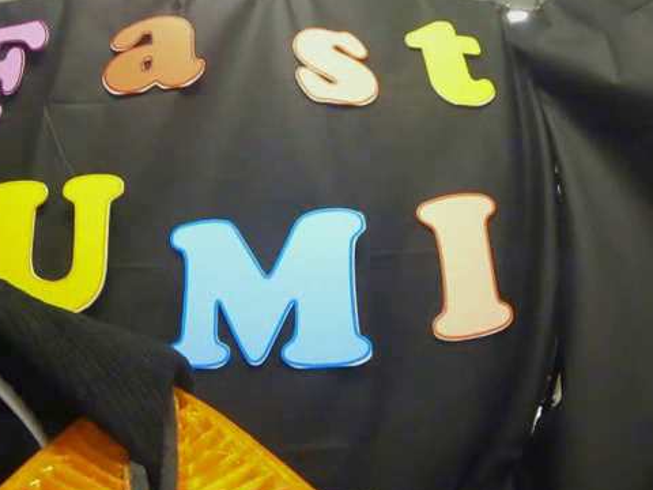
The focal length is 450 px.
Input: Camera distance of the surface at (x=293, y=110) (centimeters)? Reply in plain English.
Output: The camera is separated from the surface at (x=293, y=110) by 82.9 centimeters.
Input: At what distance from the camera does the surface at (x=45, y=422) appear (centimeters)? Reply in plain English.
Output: Along the camera's viewing axis, the surface at (x=45, y=422) is 11.2 centimeters out.
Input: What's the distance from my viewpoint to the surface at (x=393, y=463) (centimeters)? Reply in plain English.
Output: Relative to the camera, the surface at (x=393, y=463) sits at a depth of 70.6 centimeters.
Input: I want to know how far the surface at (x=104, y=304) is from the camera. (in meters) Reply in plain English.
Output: The distance from the camera to the surface at (x=104, y=304) is 0.686 meters.
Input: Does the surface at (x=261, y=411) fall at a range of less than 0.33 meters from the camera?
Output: No.
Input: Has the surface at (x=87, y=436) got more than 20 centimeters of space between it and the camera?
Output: No.
